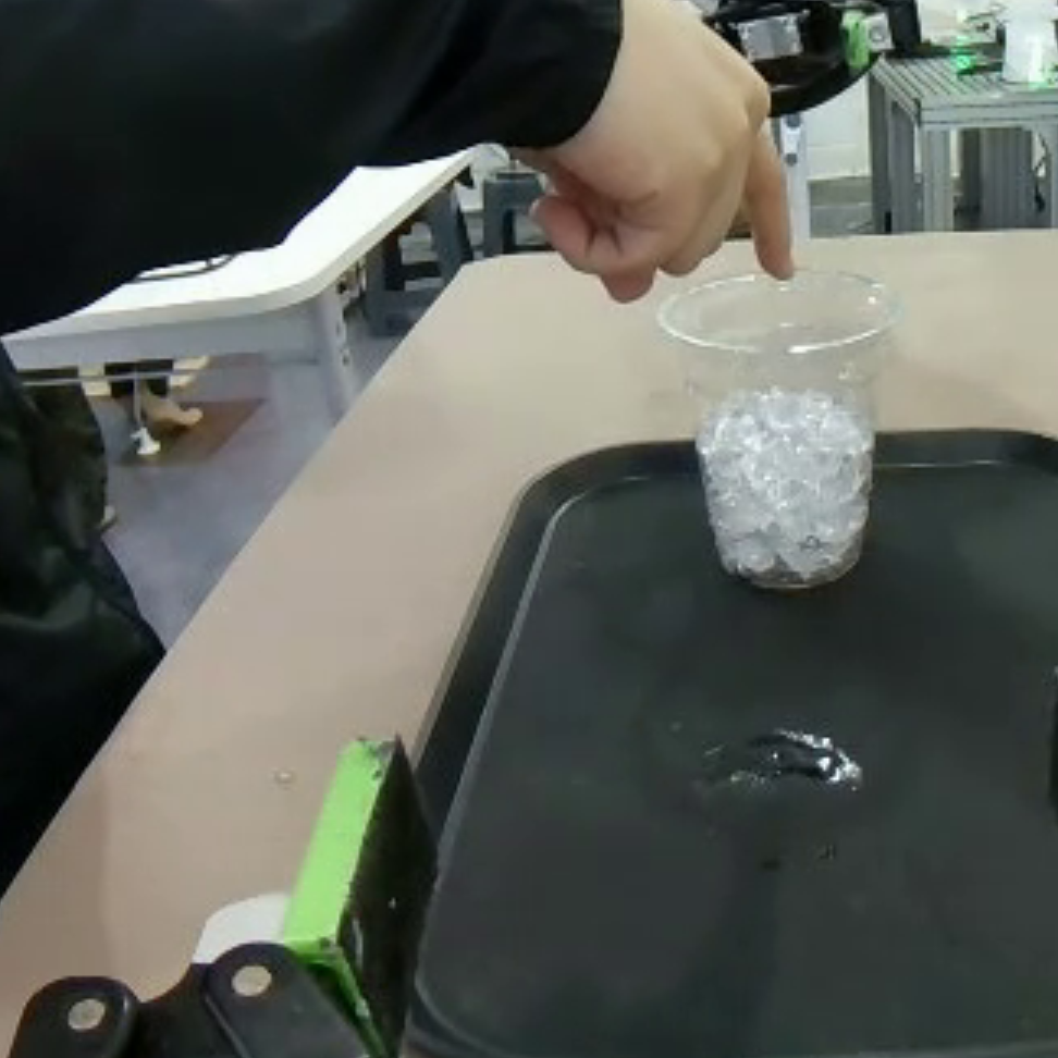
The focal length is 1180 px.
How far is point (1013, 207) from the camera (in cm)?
241.1
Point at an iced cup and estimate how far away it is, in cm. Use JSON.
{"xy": [785, 357], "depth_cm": 40.4}
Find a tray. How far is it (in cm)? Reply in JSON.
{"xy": [755, 853], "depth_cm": 32.6}
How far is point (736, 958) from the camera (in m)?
0.289
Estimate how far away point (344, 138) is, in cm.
29.0
